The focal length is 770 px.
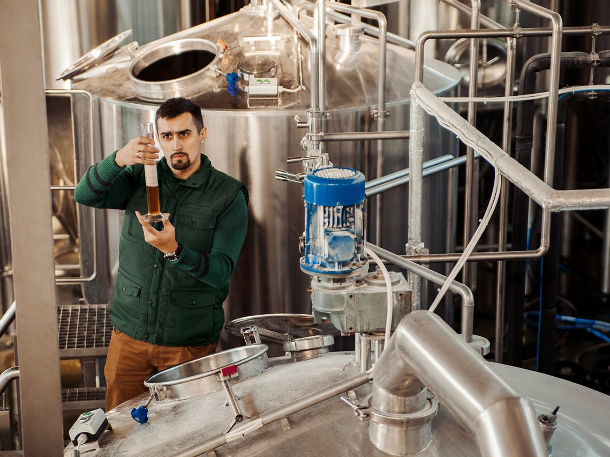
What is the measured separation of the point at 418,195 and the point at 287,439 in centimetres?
72

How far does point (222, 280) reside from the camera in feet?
8.92

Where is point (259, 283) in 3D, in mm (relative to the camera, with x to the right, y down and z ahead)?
(-212, 258, 3562)

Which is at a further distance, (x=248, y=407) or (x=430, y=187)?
(x=430, y=187)

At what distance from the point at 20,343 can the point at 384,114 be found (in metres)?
2.45

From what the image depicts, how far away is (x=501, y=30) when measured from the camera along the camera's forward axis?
2927 millimetres

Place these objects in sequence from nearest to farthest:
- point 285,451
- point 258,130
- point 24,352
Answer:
point 24,352 → point 285,451 → point 258,130

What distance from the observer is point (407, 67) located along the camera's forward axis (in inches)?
158

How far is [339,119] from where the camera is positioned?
347 centimetres

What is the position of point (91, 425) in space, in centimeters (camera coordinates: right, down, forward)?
(-56, 52, 200)

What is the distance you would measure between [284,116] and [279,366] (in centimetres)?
137

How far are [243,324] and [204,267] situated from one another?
0.25 meters

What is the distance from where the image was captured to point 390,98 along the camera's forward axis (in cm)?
367

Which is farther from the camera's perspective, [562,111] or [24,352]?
[562,111]

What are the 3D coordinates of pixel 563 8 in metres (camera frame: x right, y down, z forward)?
(1.78, -1.52, 5.30)

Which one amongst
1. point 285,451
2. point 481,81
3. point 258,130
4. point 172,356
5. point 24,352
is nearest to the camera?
point 24,352

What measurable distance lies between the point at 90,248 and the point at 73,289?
4.60 feet

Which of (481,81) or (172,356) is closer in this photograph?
(172,356)

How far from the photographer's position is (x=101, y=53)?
13.4ft

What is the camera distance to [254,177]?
346 centimetres

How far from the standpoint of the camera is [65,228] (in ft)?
18.6

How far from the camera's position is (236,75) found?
11.7 ft

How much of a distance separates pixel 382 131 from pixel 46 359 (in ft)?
7.74
